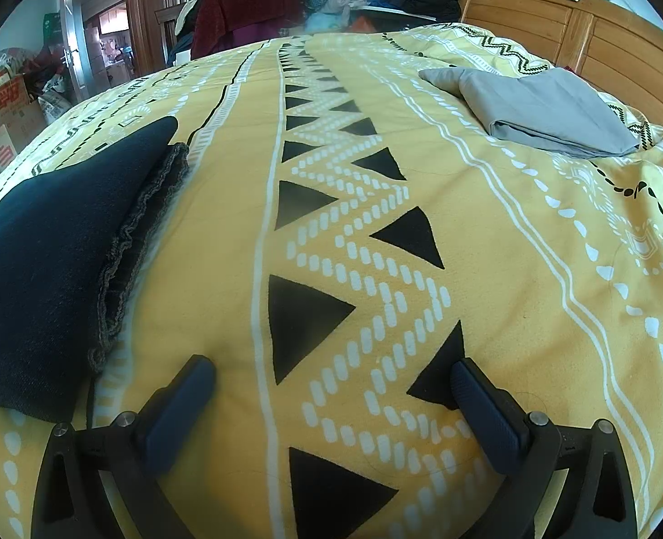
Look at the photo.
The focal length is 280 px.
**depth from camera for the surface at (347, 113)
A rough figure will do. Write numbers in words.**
Twenty-four centimetres

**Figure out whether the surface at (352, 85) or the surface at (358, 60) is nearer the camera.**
The surface at (352, 85)

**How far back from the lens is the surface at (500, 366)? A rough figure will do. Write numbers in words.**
Nine centimetres

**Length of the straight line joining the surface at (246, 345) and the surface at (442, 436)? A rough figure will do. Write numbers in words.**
Eight centimetres

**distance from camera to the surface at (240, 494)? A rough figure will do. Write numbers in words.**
Seven centimetres

